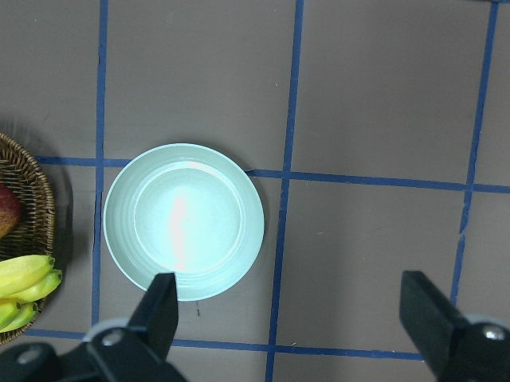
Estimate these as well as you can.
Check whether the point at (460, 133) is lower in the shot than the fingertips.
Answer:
no
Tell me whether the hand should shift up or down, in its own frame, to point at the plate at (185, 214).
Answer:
down
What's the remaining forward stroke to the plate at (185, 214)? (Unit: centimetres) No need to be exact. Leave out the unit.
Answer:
31
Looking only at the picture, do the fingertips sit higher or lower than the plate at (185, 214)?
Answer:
lower
